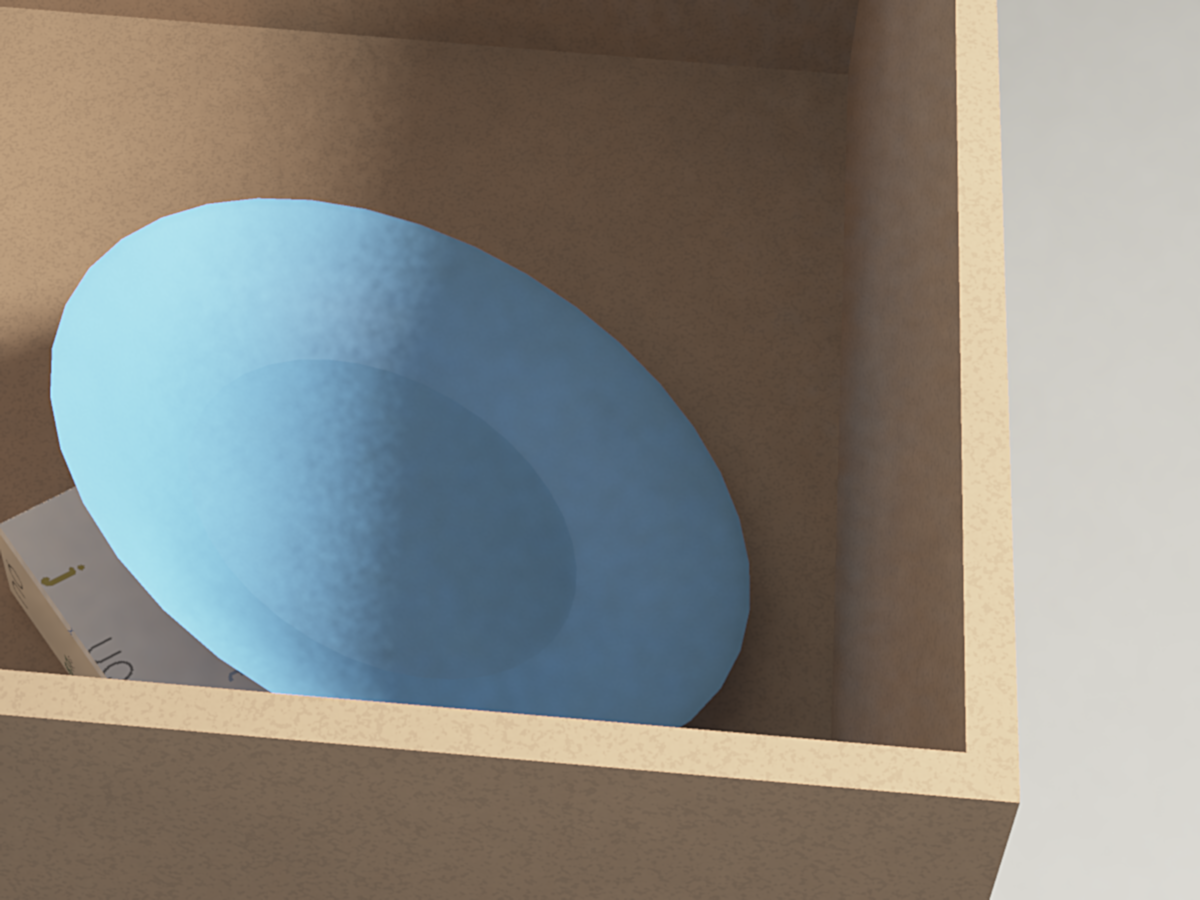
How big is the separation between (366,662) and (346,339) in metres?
0.107

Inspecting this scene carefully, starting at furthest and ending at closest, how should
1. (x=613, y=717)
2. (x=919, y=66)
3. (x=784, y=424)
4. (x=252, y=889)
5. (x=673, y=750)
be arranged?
(x=784, y=424), (x=613, y=717), (x=919, y=66), (x=252, y=889), (x=673, y=750)

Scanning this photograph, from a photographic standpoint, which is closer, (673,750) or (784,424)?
(673,750)

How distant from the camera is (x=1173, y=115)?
1.923 meters

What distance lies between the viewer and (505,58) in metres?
0.781

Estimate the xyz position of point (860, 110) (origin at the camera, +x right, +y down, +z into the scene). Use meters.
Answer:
(0.073, -0.095, 0.712)

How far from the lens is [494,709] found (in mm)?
586

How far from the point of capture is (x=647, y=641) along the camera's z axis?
621 mm

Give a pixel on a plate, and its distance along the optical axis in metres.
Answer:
(395, 470), 0.636 metres

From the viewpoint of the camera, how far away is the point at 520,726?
0.371 m

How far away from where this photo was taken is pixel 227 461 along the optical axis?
0.611m

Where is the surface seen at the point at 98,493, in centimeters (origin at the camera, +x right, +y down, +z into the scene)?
(-11.1, 1.0, 56.0)

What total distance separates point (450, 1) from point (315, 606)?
0.823 ft

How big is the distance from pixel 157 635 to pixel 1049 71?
145.5 centimetres

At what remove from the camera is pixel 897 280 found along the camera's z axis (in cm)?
54.9

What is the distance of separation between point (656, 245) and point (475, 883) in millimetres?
361

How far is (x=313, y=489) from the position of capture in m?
0.618

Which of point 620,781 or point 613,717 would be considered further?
point 613,717
